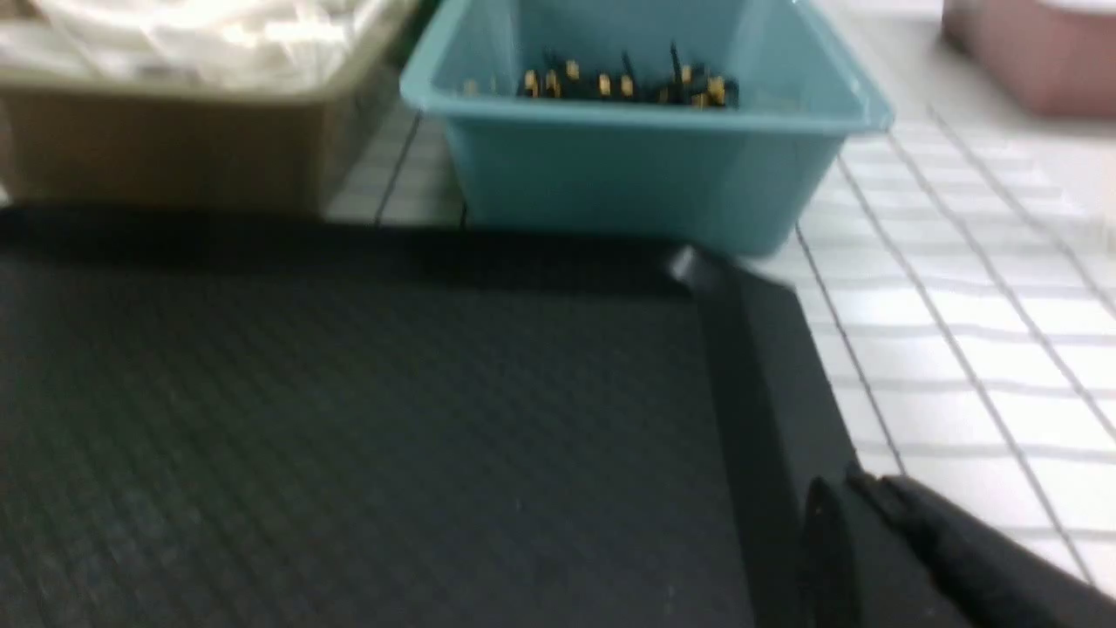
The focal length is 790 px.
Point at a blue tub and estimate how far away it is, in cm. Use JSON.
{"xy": [703, 177], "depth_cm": 39.3}
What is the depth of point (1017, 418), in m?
0.345
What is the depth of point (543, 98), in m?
0.578
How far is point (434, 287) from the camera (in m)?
0.400
